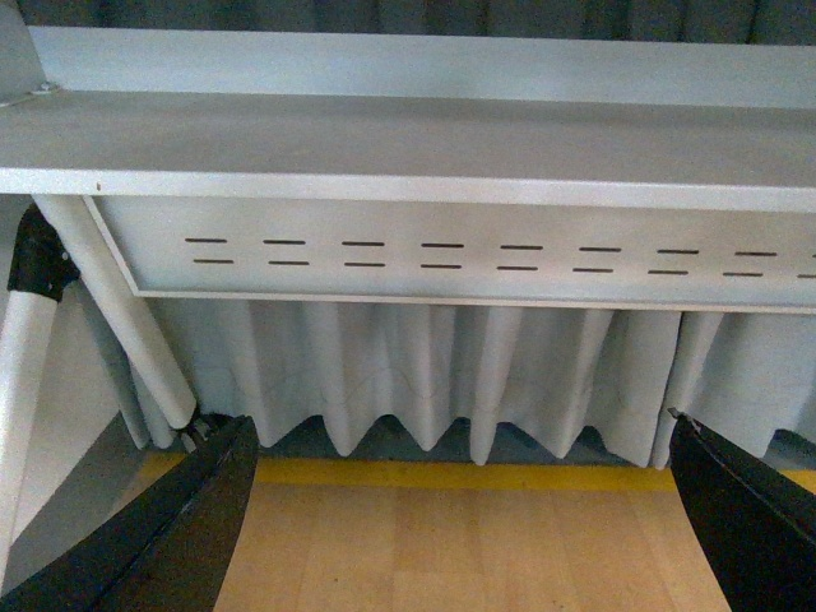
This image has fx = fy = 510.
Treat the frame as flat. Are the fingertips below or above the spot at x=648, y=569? Above.
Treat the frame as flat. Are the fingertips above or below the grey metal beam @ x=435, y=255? Below.
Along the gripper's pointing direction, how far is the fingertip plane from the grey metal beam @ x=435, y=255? About 419 mm.
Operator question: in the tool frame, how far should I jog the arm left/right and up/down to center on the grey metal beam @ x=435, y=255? Right by 21 mm / down by 147 mm.
